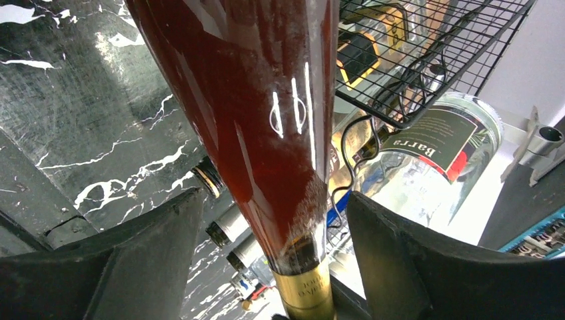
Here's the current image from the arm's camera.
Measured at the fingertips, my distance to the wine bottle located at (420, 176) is 15 cm.
